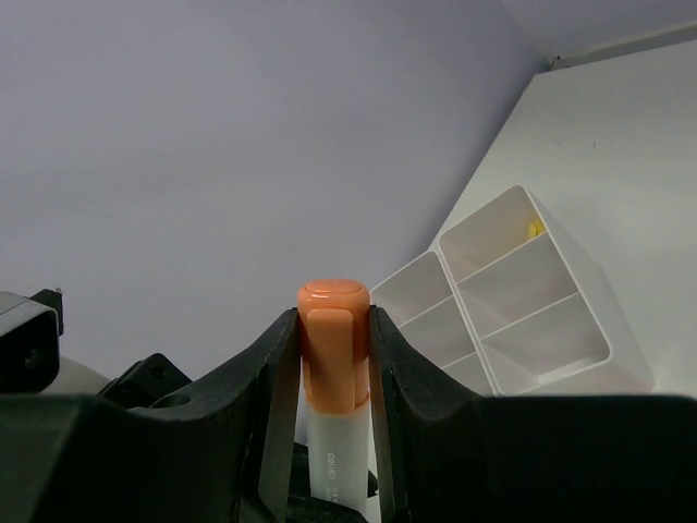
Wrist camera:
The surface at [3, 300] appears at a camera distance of 6.6 in.
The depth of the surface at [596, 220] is 17.6 in.
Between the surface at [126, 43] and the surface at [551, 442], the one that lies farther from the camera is the surface at [126, 43].
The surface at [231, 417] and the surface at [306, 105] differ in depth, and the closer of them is the surface at [231, 417].
